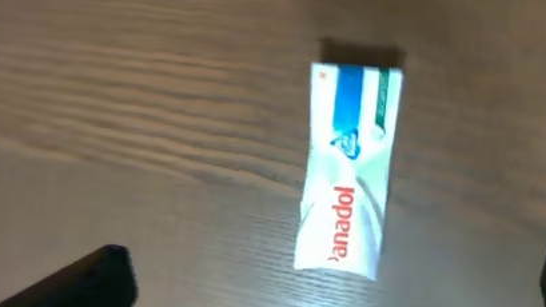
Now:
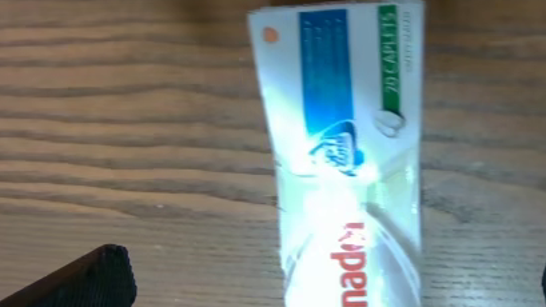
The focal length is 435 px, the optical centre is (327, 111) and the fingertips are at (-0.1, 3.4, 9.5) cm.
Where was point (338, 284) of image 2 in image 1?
[333, 227]
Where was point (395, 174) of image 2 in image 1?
[376, 163]
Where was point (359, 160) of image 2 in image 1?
[358, 150]
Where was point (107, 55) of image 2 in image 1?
[214, 76]
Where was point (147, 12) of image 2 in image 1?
[245, 56]
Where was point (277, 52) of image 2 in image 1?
[324, 84]
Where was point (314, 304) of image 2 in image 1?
[317, 239]
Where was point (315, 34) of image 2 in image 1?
[346, 78]
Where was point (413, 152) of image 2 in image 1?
[388, 152]
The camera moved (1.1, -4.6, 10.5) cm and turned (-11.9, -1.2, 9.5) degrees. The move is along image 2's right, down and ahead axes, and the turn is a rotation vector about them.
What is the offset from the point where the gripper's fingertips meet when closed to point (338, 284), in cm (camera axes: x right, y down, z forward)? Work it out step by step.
Same point in image 1: (333, 227)
Lens distortion: small
Without the rotation = (333, 227) rotated by (11.9, 1.2, -9.5) degrees = (353, 131)
Disparity in y = 131 - 284 = -153 px
Pixels from centre = 131 - 111 = 20 px
Depth = (focal length * move down - pixels from centre * move ahead) / disparity = (435 * (-4.6) - 20 * 10.5) / (-153) = (-2001 - 210) / (-153) = -2211 / (-153) = 14.5 cm
Right of the camera = (x - centre x) * depth / focal length = (338 - 327) * 14.5 / 435 = 0.4 cm
Down from the camera = (y - centre y) * depth / focal length = (284 - 111) * 14.5 / 435 = 5.8 cm
Offset = (right, down, depth) - fingertips = (0.4, 5.8, 14.5) - (-0.1, 3.4, 9.5) = (0.5, 2.4, 5.0) cm
Between the fingers? no
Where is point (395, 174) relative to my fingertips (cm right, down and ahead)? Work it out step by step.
Same point in image 1: (376, 163)
Lens distortion: small
Without the rotation = (376, 163) rotated by (11.9, 1.2, -9.5) degrees = (386, 63)
Disparity in y = 63 - 174 = -111 px
Pixels from centre = 63 - 111 = -48 px
Depth = (focal length * move down - pixels from centre * move ahead) / disparity = (435 * (-4.6) - (-48) * 10.5) / (-111) = (-2001 - (-504)) / (-111) = -1497 / (-111) = 13.5 cm
Right of the camera = (x - centre x) * depth / focal length = (395 - 327) * 13.5 / 435 = 2.1 cm
Down from the camera = (y - centre y) * depth / focal length = (174 - 111) * 13.5 / 435 = 2.0 cm
Offset = (right, down, depth) - fingertips = (2.1, 2.0, 13.5) - (-0.1, 3.4, 9.5) = (2.2, -1.4, 4.0) cm
Between the fingers? no
